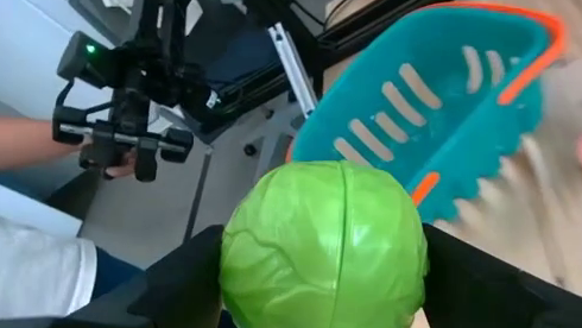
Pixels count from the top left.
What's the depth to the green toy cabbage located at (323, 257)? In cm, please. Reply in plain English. The camera is 8.1 cm from the green toy cabbage located at (323, 257).
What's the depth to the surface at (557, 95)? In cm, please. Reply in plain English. The camera is 34.9 cm from the surface at (557, 95).
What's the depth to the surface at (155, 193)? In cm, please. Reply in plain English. The camera is 293.5 cm from the surface at (155, 193).
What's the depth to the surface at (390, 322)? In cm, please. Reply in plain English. The camera is 8.6 cm from the surface at (390, 322).
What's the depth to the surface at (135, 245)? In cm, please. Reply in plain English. The camera is 269.4 cm from the surface at (135, 245).
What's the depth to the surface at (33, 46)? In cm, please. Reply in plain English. The camera is 274.6 cm from the surface at (33, 46).
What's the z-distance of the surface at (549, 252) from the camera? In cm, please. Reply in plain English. It's 28.7 cm away.
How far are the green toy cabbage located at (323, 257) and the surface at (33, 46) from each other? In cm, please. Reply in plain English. Close to 336.3 cm.
